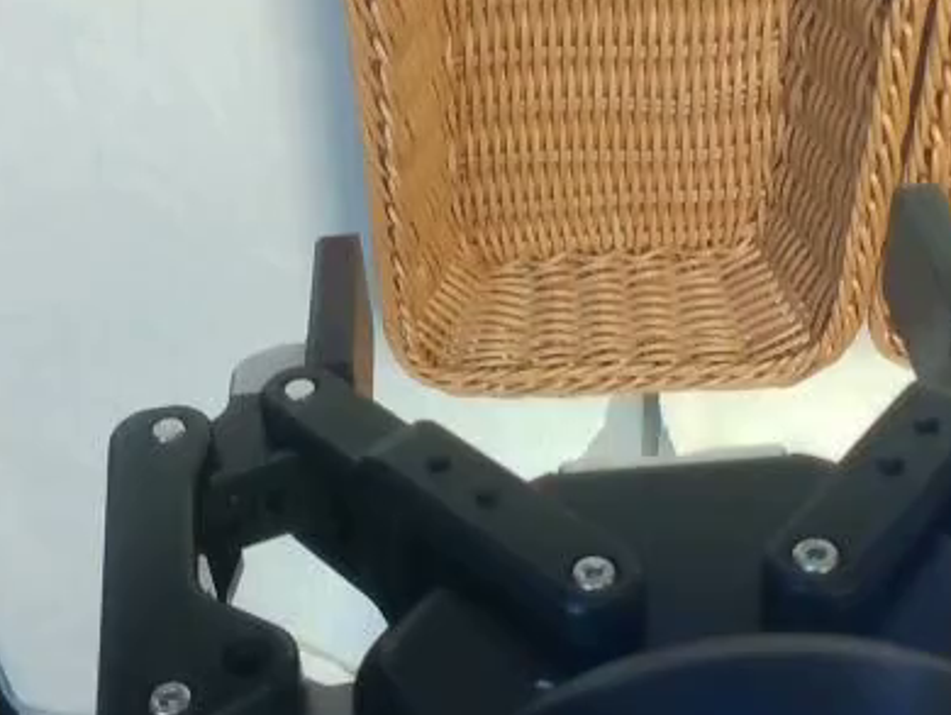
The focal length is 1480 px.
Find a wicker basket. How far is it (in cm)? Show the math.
Location: (640, 45)
Edges: (364, 112), (908, 112)
Apparent size = 908 - 364 = 544 px
True size ≈ 19.7 cm
Distance = focal length × true size / apparent size = 1480 × 19.7 / 544 = 53.6 cm
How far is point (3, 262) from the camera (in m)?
0.67
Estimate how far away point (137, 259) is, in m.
0.67
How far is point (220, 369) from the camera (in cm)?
71.7
